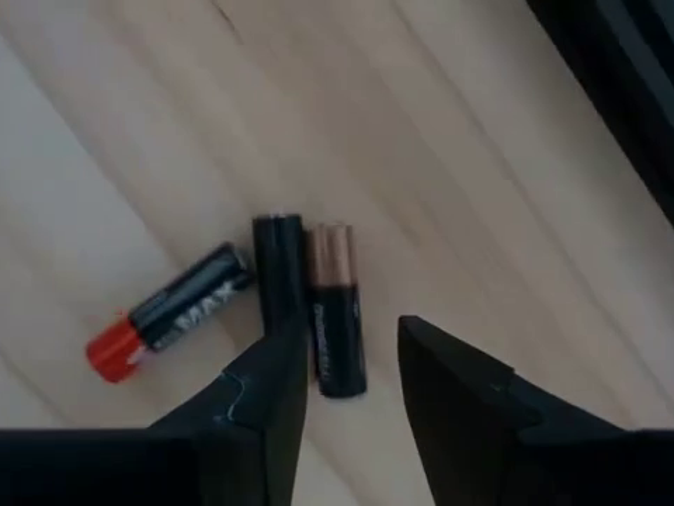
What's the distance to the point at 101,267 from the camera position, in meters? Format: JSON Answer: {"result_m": 0.129}
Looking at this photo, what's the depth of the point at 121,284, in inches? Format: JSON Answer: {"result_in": 5.1}
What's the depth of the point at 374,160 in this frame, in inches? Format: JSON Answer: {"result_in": 5.5}
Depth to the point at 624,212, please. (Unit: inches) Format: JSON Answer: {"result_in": 6.0}
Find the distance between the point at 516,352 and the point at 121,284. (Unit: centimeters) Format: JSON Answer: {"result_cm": 12.4}
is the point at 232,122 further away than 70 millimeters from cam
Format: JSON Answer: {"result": true}
